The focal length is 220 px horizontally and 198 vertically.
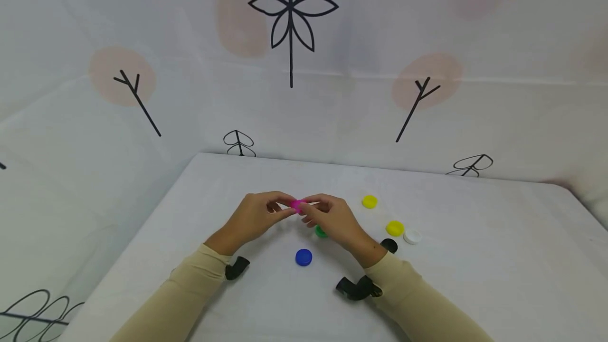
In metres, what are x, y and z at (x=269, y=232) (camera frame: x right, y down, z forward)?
(-0.057, 0.148, 0.481)

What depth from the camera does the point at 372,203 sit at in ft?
1.702

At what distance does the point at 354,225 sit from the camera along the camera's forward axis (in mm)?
366

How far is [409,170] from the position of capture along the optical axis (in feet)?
1.992

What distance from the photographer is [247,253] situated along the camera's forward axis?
444 mm

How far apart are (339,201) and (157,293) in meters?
0.317

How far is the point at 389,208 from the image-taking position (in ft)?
1.653

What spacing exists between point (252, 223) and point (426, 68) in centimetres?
43.1

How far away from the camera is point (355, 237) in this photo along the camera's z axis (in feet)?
1.160

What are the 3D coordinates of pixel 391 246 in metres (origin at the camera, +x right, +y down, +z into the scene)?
(0.187, 0.165, 0.437)

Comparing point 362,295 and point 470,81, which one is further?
point 470,81

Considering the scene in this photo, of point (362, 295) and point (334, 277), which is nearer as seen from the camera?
point (362, 295)

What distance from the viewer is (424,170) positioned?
0.600 m

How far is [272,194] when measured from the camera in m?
0.398

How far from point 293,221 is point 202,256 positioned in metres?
0.214

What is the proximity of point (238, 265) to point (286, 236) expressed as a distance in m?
0.116

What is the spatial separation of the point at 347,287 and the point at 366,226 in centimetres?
15.6

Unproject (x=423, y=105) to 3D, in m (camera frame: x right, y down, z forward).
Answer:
(0.262, -0.148, 0.458)

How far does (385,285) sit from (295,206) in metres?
0.202

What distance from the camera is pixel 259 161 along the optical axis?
65.7 cm

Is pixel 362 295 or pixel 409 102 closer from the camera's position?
pixel 362 295
